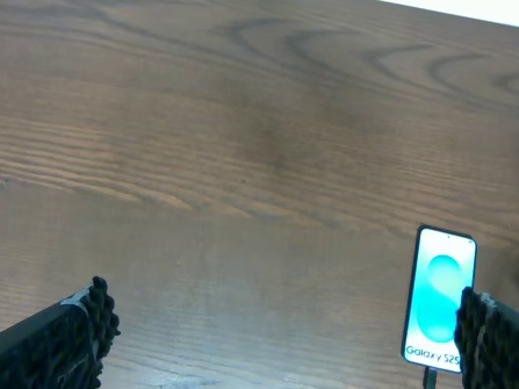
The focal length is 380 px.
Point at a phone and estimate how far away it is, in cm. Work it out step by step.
Location: (444, 266)
Edges: (430, 366), (448, 231)
Size in the image = √((448 − 430)² + (366 − 231)²) = 136 px
True size ≈ 15.8 cm
Distance = focal length × true size / size in the image = 380 × 15.8 / 136 = 44.1 cm
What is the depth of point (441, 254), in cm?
46.1
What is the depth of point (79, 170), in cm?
44.8
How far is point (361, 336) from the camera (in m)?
0.433
